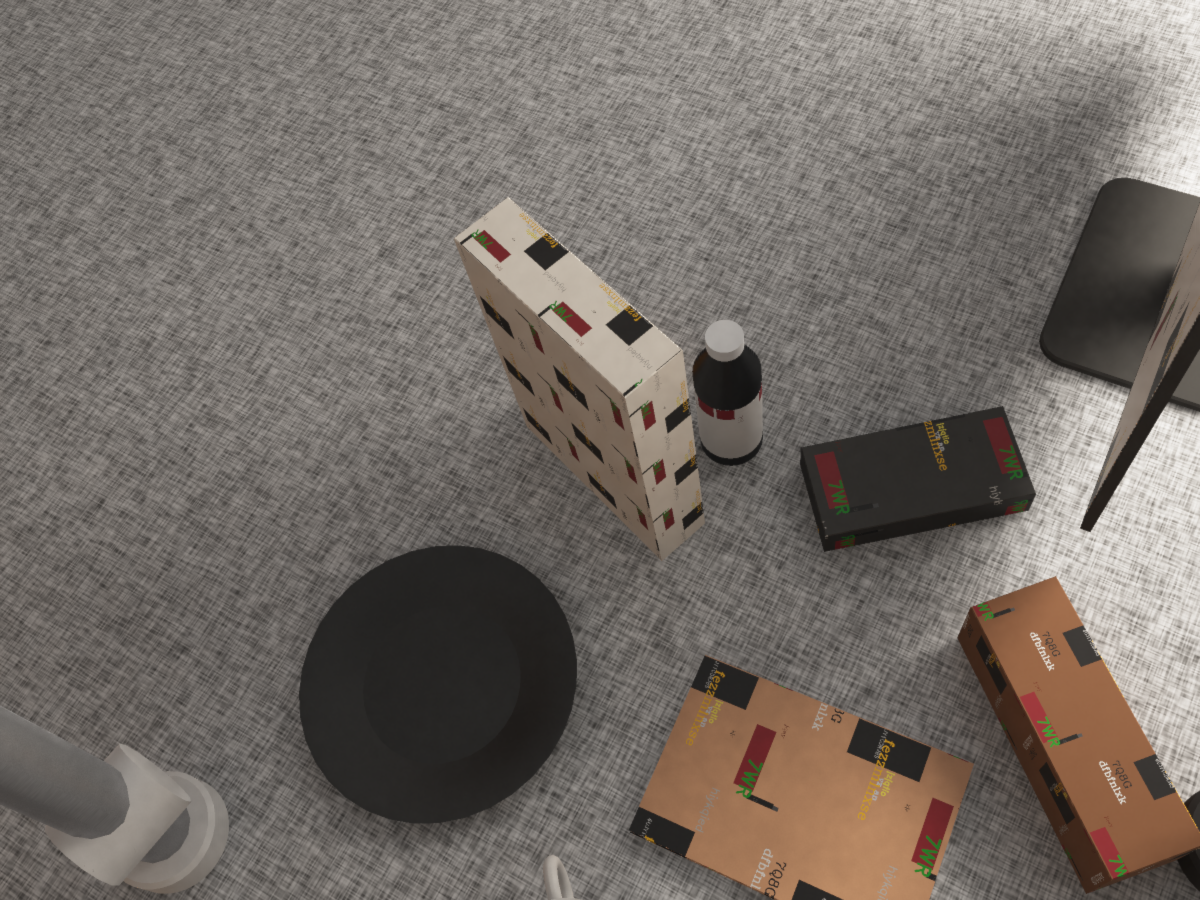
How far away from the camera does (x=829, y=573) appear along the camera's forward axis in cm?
99.9

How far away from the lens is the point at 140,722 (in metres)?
1.02

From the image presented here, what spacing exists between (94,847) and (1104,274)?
961mm

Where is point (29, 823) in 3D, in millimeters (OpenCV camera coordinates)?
(-475, 311, 990)

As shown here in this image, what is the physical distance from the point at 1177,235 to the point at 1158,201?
0.04 meters

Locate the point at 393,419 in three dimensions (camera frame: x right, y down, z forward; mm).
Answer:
(-195, -29, 1124)

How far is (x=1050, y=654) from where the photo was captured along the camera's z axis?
0.87 meters

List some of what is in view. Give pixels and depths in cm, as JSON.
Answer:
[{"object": "bottle", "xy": [728, 395], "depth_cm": 94.9}, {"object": "box", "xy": [1076, 736], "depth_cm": 84.2}]

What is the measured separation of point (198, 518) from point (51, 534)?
0.14m

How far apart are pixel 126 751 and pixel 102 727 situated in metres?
0.16

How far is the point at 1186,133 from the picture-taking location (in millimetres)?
1155

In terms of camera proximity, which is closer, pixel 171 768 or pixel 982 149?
pixel 171 768

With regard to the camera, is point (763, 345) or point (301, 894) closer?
point (301, 894)

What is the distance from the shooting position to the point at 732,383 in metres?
0.94

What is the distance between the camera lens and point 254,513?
109.7 cm

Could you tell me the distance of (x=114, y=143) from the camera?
133.8 cm

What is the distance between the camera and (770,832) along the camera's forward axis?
2.953ft
